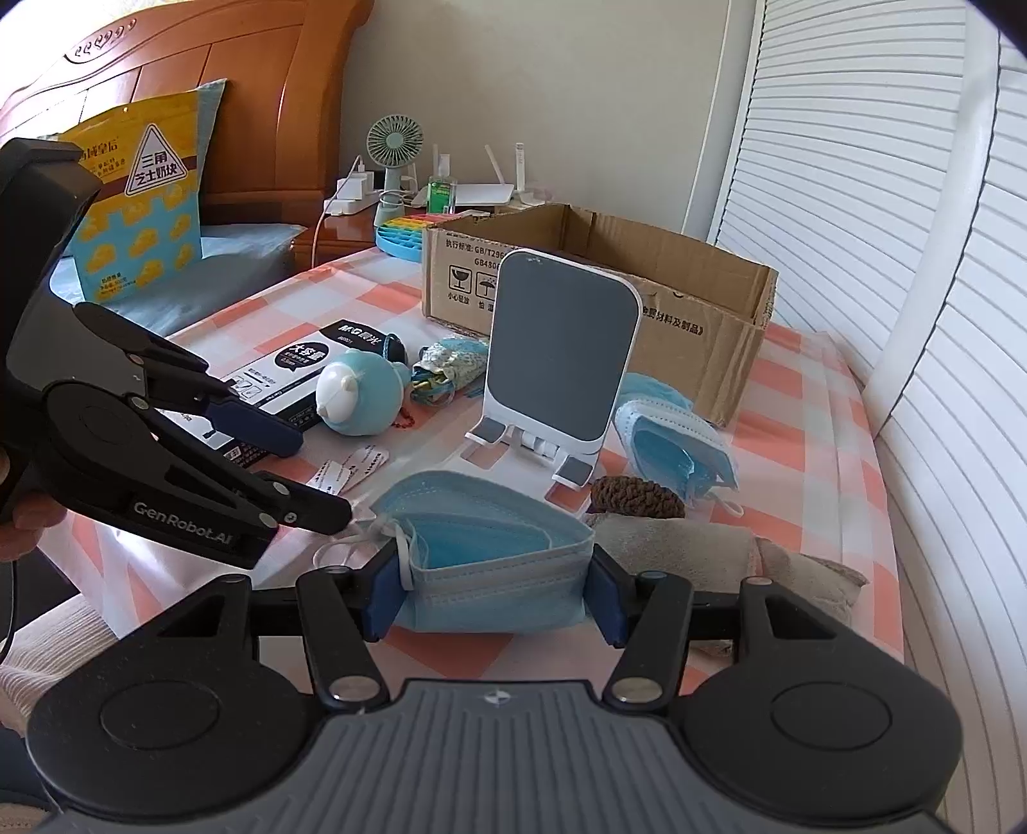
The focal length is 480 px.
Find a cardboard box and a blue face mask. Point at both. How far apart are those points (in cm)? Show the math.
Cardboard box: at (686, 271), depth ≈ 47.4 cm
Blue face mask: at (465, 522), depth ≈ 13.9 cm
Difference in the image plane ≈ 30.3 cm
Depth difference = 47.4 − 13.9 = 33.5 cm
Total distance = √(difference in the image plane² + depth difference²) = √(30.3² + 33.5²) = 45.2 cm
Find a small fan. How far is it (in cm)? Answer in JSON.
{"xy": [393, 137], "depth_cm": 71.0}
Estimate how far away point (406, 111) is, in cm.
90.2
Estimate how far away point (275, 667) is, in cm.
14.4
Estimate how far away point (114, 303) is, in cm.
56.0
